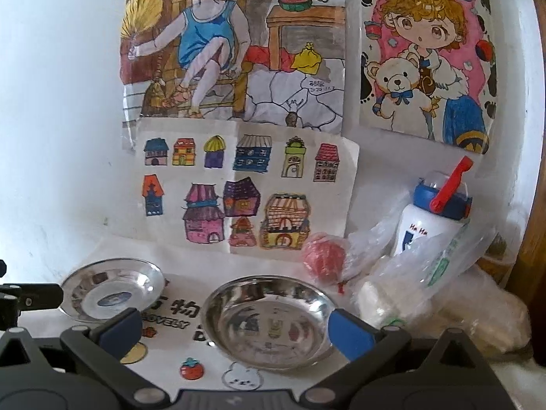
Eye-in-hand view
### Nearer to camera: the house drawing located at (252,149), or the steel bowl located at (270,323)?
The steel bowl.

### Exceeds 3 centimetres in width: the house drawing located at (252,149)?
Yes.

